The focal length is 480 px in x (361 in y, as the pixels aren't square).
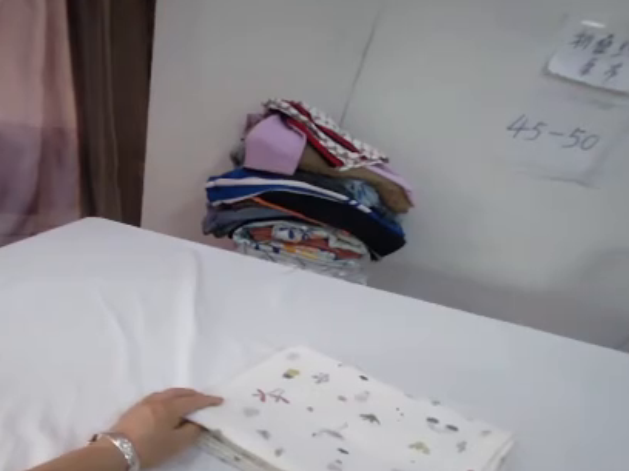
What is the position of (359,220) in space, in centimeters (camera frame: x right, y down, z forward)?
(9.2, -3.1, 111.9)

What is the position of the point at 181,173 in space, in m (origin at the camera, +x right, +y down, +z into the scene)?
(-0.350, -0.204, 1.334)

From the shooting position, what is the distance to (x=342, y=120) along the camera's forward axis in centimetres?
130.0

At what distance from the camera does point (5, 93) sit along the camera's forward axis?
54.58 inches

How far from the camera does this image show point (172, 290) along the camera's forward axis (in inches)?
29.58

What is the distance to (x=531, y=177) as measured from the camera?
1.330m

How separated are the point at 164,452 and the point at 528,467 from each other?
0.395 m

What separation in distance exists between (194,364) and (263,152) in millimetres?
711

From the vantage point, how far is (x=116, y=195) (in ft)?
5.914

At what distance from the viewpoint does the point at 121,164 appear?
69.35 inches

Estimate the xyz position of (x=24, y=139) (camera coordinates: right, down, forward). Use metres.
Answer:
(-0.760, -0.326, 1.322)

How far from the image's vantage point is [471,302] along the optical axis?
146.0cm

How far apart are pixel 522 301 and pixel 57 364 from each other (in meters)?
1.314

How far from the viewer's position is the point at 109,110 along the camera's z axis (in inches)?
67.62

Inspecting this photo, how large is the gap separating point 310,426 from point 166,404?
156 millimetres

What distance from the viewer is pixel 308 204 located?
1106 millimetres
